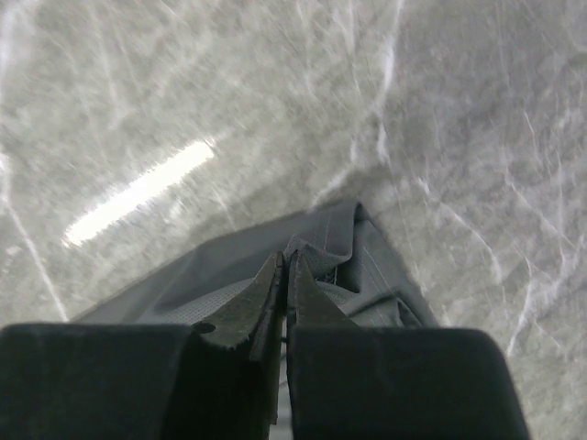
Camera distance of the point at (548, 410)? Reply in plain English.
Answer: The distance between the camera and the point at (548, 410) comes out to 24.6 centimetres.
The point at (426, 90) and the point at (386, 251): distance? Reply in plain English.
Answer: In the real scene, the point at (426, 90) and the point at (386, 251) are separated by 9.2 centimetres, point to point.
Say the depth of the point at (304, 148). Reply in plain English.
Answer: The distance between the camera and the point at (304, 148) comes out to 19.8 centimetres.
Could you work out the distance between the point at (304, 148) and the point at (394, 116)? Reply in plain English.
Answer: The distance separating the point at (304, 148) and the point at (394, 116) is roughly 5.2 centimetres.
Distance of the point at (198, 288) relative to the point at (142, 199)? Reply in plain English.
Answer: Measured in 3D, the distance from the point at (142, 199) to the point at (198, 288) is 6.1 centimetres.
Depth of the point at (394, 116) from the viewer? Reply in plain English.
Answer: The camera sees the point at (394, 116) at a depth of 19.3 centimetres.
Estimate how far from the lens the point at (426, 90) is. Reply in plain English.
Answer: The point at (426, 90) sits 18.9 centimetres from the camera.
